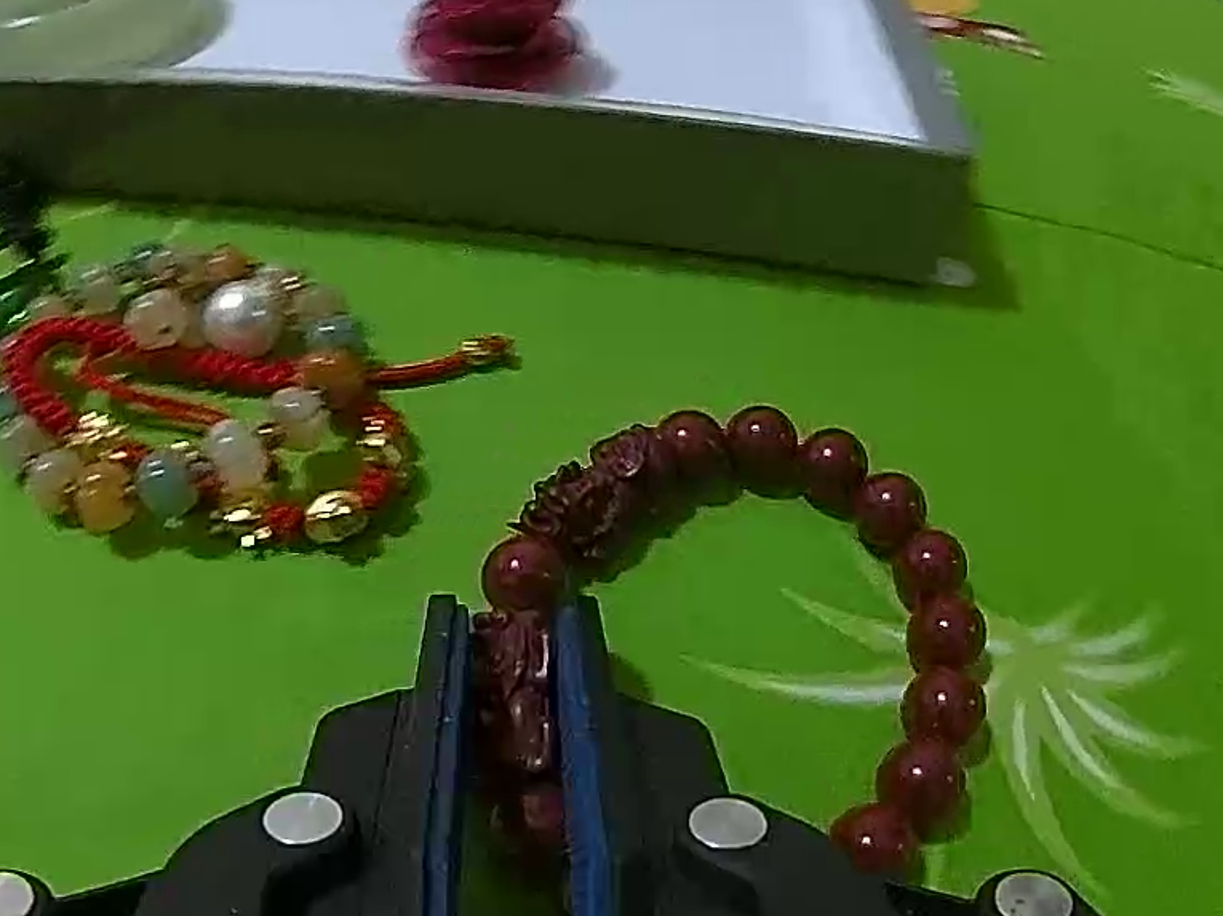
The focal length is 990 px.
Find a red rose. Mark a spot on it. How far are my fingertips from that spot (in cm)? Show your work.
Where the fingertips would meet: at (514, 663), depth ≈ 12.9 cm
Red rose: at (501, 24), depth ≈ 22.7 cm
Forward = object depth - fingertip depth = 22.7 - 12.9 = 9.8 cm
Right of the fingertips ≈ -0.2 cm
Down from the fingertips ≈ -12.5 cm
Straight-line distance = sqrt(forward^2 + right^2 + down^2) = sqrt(9.8^2 + (-0.2)^2 + (-12.5)^2) = 15.9 cm
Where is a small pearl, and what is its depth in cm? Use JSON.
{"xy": [243, 320], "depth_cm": 16.3}
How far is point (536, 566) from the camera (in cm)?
13.0
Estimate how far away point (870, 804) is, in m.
0.111
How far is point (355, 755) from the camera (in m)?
0.087
